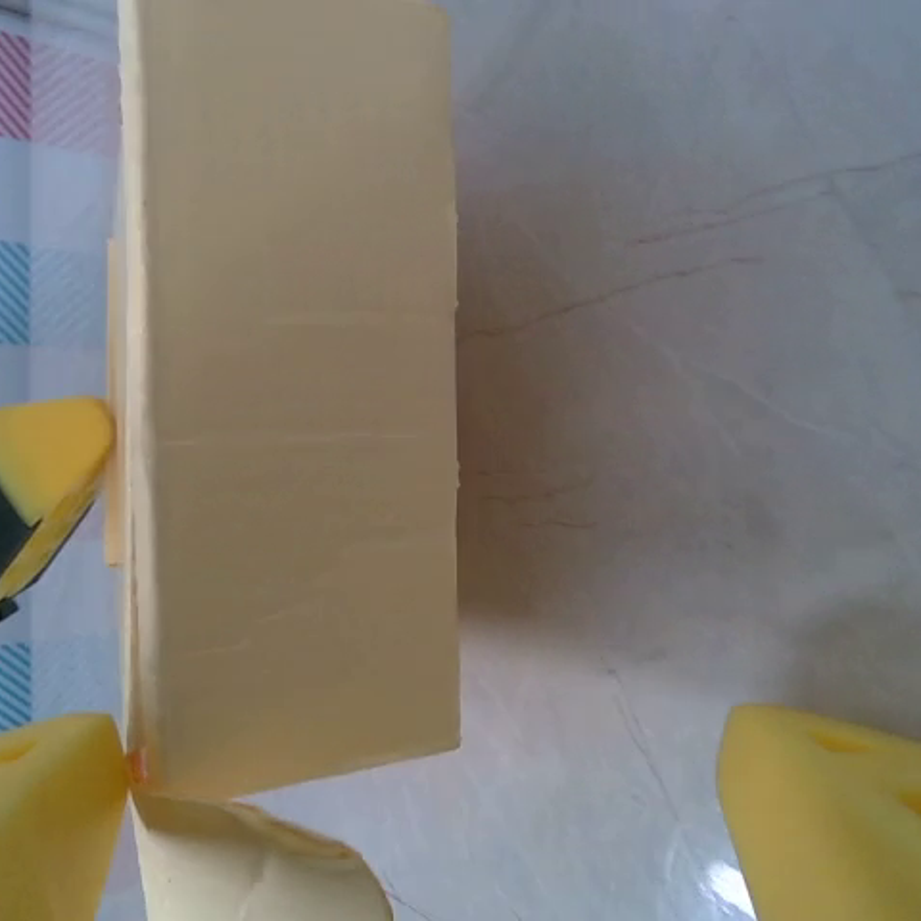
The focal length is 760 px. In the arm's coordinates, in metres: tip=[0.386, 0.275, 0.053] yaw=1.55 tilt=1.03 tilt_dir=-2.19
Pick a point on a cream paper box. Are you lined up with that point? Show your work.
Cream paper box: at (283, 382)
Going straight down, the gripper lands at: (419, 747)
Gap right in the image ≈ -0.001 m
Gap up in the image ≈ 0.044 m
Image right, in the arm's axes = (cos(yaw), sin(yaw)) = (cos(1.55), sin(1.55)) = (0.021, 1.000)
Image up, in the arm's axes = (-sin(yaw), cos(yaw)) = (-1.000, 0.021)
Move = gap right × image right + gap up × image up = -0.001 × (0.021, 1.000) + 0.044 × (-1.000, 0.021) = (-0.044, 0.000) m
Goal = tip + move = (0.386, 0.275) + (-0.044, 0.000) = (0.342, 0.275) m
Length of the move = √((-0.044)² + 0.000²) = 0.044 m
Lined up (within 0.02 m)? 0.044 ≥ 0.02, so no
